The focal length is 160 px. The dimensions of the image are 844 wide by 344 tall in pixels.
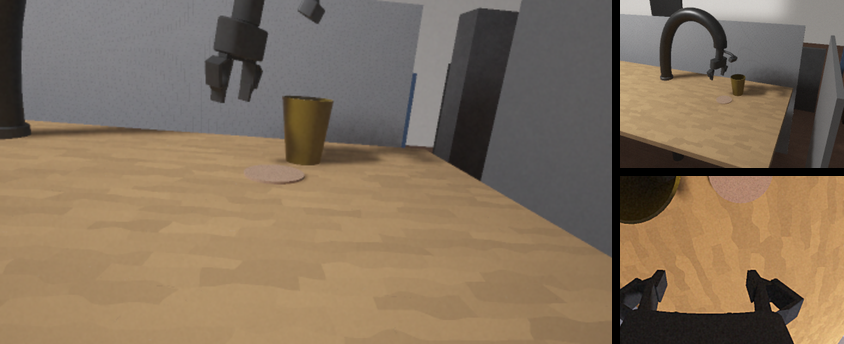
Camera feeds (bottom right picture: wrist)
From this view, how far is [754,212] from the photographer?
0.24m

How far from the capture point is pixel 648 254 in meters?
0.26

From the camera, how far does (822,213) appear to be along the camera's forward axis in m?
0.26

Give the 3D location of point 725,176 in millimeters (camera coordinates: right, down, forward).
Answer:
(-7, -110, 197)

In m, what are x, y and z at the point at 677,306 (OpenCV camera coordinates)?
(-0.118, 0.107, 0.343)

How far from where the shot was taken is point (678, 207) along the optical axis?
0.22m

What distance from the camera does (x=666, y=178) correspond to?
185mm

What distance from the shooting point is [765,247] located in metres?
0.28

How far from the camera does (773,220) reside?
25.1cm

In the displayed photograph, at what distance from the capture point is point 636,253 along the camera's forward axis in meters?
0.25

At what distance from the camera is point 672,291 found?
1.030ft
